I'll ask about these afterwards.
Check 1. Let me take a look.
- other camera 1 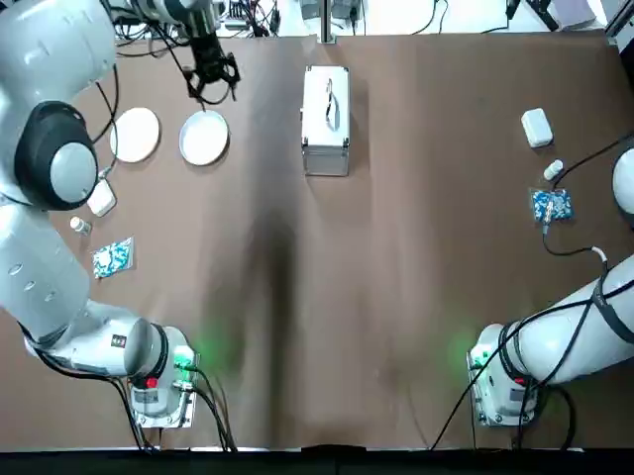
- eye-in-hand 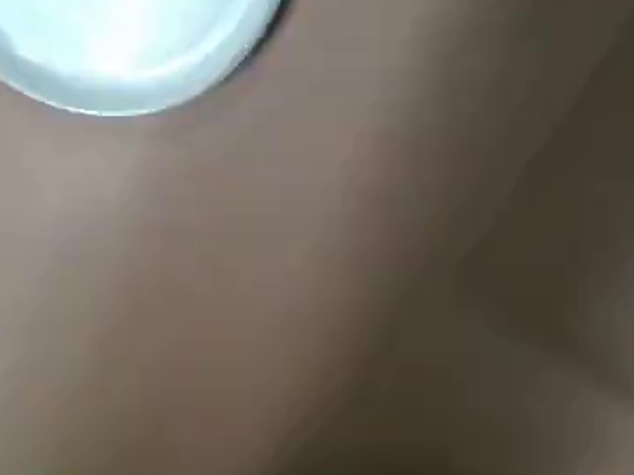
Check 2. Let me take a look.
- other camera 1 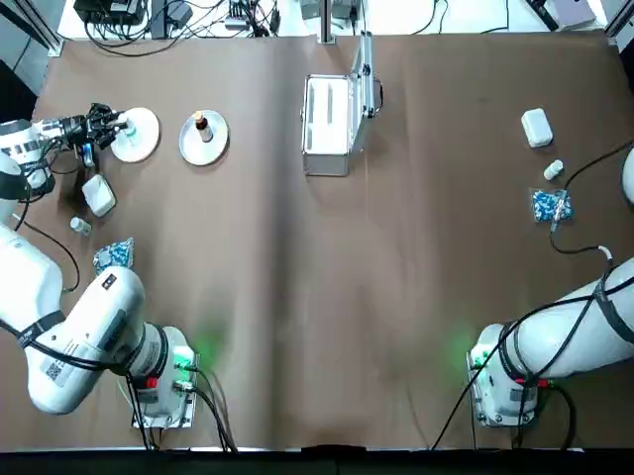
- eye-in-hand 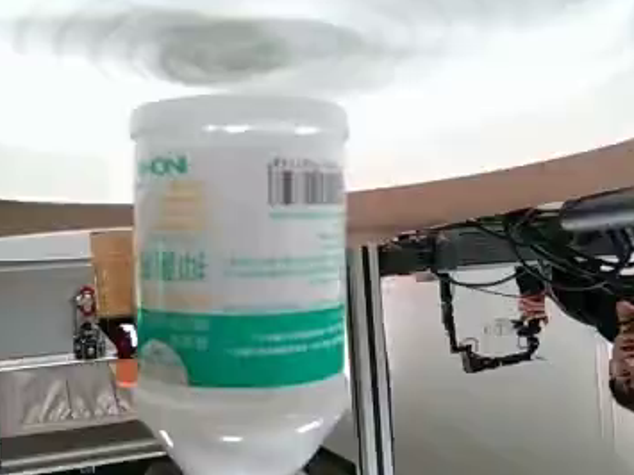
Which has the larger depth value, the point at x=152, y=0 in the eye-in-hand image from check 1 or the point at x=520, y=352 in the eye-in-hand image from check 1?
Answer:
point at x=520, y=352 in the eye-in-hand image from check 1
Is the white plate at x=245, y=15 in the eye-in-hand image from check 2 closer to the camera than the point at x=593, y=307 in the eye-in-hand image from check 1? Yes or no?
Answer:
yes
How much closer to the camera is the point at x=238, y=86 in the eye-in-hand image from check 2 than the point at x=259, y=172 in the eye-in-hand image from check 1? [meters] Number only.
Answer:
0.195
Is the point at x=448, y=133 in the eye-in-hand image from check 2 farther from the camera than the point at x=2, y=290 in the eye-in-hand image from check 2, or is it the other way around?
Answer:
point at x=2, y=290 in the eye-in-hand image from check 2
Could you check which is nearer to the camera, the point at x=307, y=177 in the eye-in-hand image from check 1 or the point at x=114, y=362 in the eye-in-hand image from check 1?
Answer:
point at x=307, y=177 in the eye-in-hand image from check 1
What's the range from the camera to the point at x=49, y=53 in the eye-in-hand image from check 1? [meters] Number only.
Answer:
0.345
